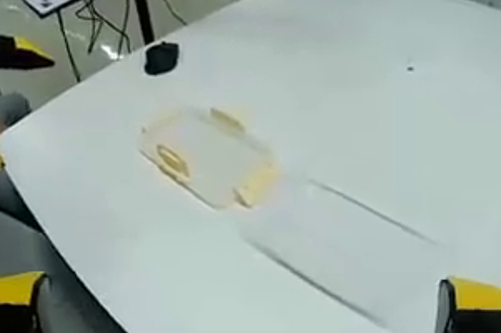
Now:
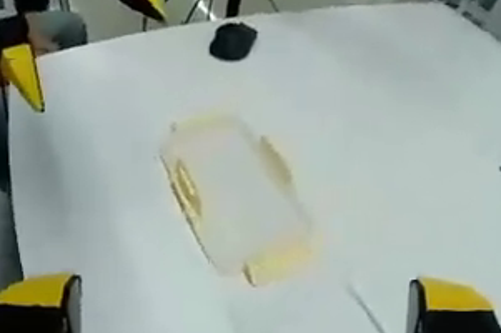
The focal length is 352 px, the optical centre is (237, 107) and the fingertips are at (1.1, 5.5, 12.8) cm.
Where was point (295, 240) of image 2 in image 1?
[264, 167]
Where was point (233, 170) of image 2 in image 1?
[200, 140]
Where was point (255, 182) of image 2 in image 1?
[218, 141]
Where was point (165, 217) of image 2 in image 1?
[162, 189]
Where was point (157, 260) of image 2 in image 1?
[170, 218]
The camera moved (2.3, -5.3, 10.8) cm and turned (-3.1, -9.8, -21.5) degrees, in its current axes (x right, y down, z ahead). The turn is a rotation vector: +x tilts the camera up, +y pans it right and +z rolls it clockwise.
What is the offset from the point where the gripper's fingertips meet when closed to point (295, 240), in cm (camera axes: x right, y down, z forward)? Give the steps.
In image 1: (264, 167)
Lens distortion: too large to triangulate
Estimated depth ≈ 30.7 cm
Right of the camera ≈ 5.4 cm
Down from the camera ≈ 12.4 cm
Offset = (right, down, depth) − fingertips = (5.4, 12.4, 30.7) − (1.1, 5.5, 12.8) = (4.3, 6.9, 17.9) cm
Would closing now pinch that exact spot? no
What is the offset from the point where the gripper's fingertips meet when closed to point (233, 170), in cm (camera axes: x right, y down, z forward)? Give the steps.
In image 1: (200, 140)
Lens distortion: small
Without the rotation = (200, 140) rotated by (3.1, 9.8, 21.5) degrees = (253, 117)
Parallax in y = 117 − 170 = -53 px
Pixels from centre = 117 − 107 = 10 px
Depth = (focal length × move down − pixels from centre × move ahead) / parallax = (352 × (-5.3) − 10 × 10.8) / (-53) = (-1865.6 − 108) / (-53) = -1973.6 / (-53) = 37.2 cm
Right of the camera = (x − centre x) × depth / focal length = (233 − 237) × 37.2 / 352 = -0.4 cm
Down from the camera = (y − centre y) × depth / focal length = (170 − 107) × 37.2 / 352 = 6.7 cm
Offset = (right, down, depth) − fingertips = (-0.4, 6.7, 37.2) − (1.1, 5.5, 12.8) = (-1.5, 1.2, 24.4) cm
Would closing now pinch that exact spot? no
